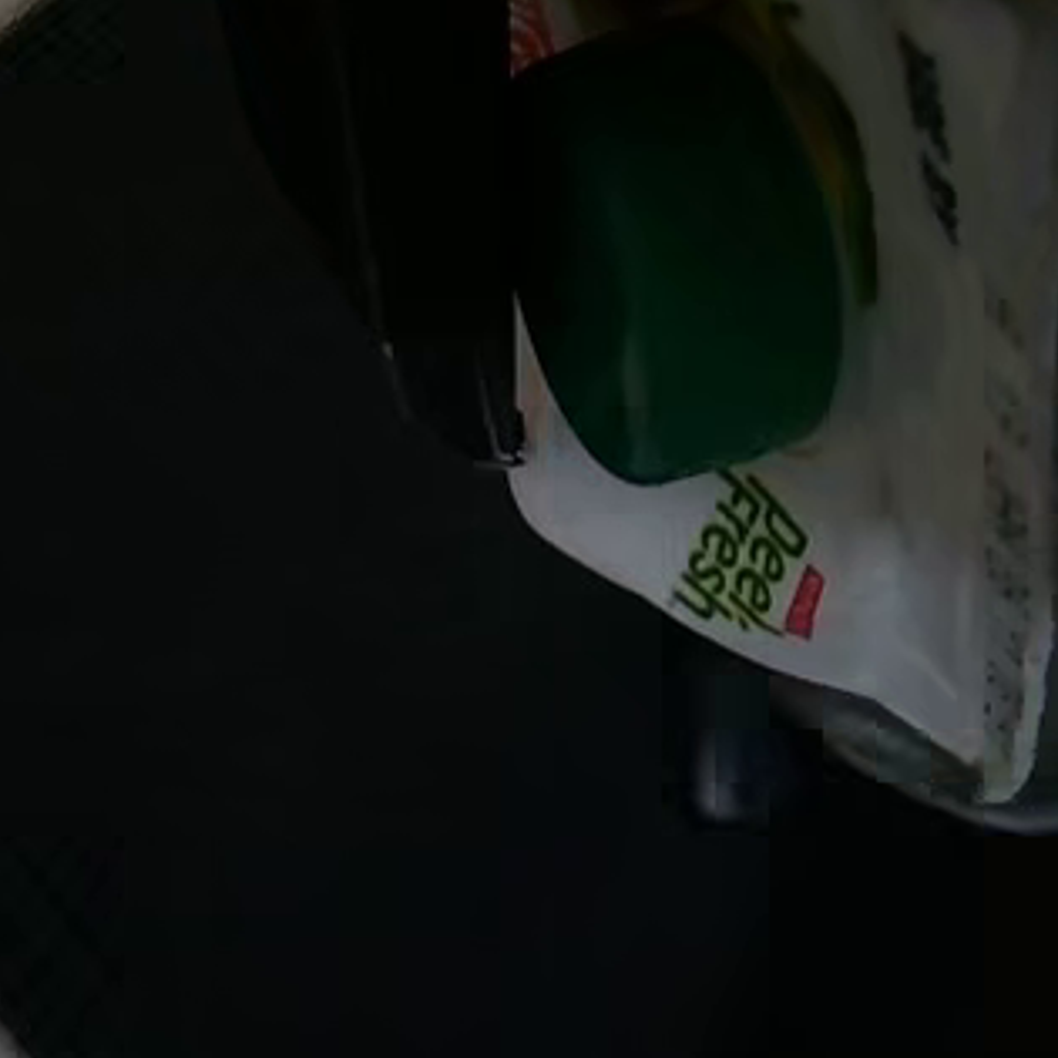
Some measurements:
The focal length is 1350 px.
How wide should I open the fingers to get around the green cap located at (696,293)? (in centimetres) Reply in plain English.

Edge to edge, the green cap located at (696,293) spans 2.0 centimetres.

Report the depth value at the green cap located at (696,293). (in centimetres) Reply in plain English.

The range from the camera to the green cap located at (696,293) is 7.6 centimetres.

